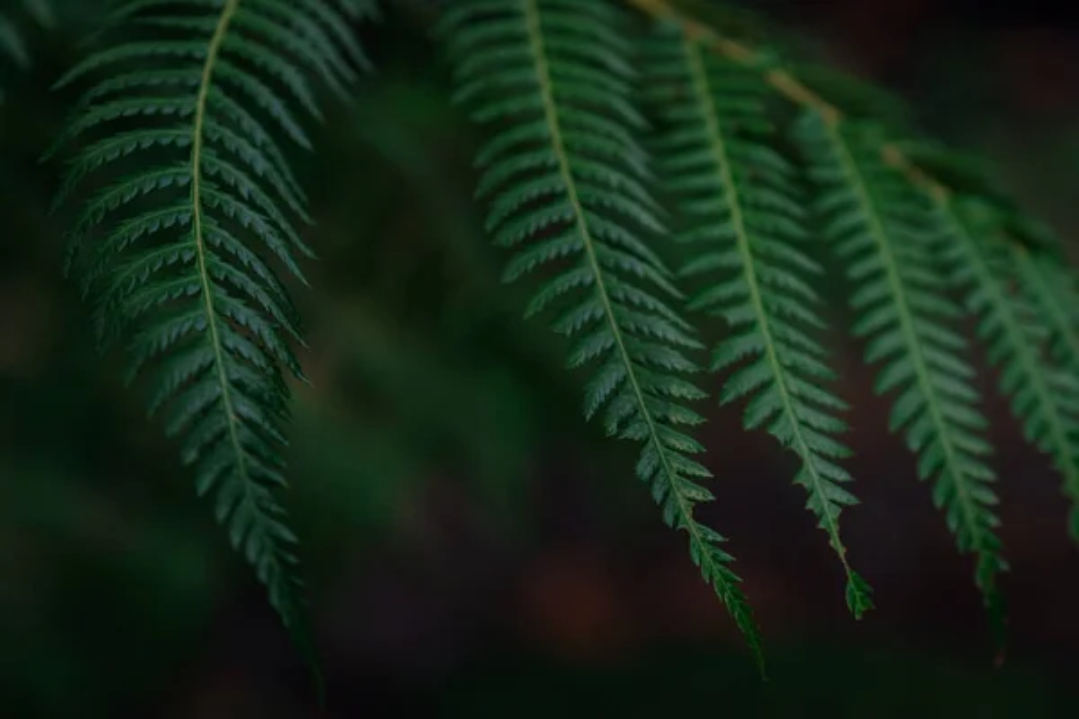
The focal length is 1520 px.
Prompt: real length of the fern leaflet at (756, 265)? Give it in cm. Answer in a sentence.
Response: The maximum extent of the fern leaflet at (756, 265) is roughly 17.3 cm.

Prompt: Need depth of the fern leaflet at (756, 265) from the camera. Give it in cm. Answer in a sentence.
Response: The camera sees the fern leaflet at (756, 265) at a depth of 41.3 cm.

